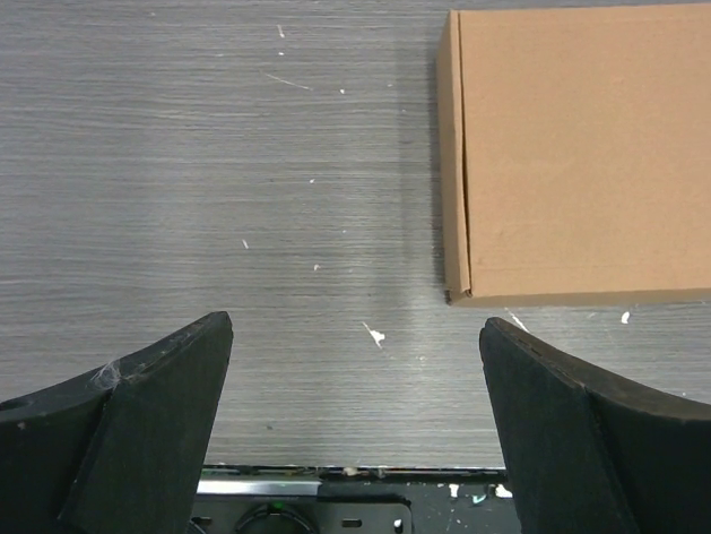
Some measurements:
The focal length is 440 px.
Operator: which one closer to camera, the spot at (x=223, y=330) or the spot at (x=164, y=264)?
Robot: spot at (x=223, y=330)
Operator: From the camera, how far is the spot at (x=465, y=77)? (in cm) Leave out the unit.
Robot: 27.6
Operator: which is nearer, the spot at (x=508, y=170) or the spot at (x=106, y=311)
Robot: spot at (x=508, y=170)
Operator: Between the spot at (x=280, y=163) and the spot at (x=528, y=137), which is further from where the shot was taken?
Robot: spot at (x=280, y=163)
